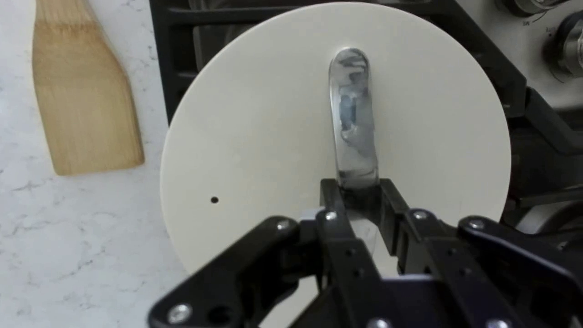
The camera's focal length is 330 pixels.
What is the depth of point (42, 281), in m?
0.256
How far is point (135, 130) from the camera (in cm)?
23.9
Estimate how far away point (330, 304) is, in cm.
8.6
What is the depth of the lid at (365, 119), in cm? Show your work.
True size ≈ 17.4 cm
Opposite edges: (163, 154), (497, 97)
Apparent size = sqrt((497 - 163)^2 + (154 - 97)^2) = 339 px
Distance = focal length * true size / apparent size = 330 * 17.4 / 339 = 16.9 cm
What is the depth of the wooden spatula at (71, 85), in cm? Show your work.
True size ≈ 5.9 cm
Opposite edges: (35, 94), (125, 74)
Apparent size = sqrt((125 - 35)^2 + (94 - 74)^2) = 92 px
Distance = focal length * true size / apparent size = 330 * 5.9 / 92 = 21.2 cm
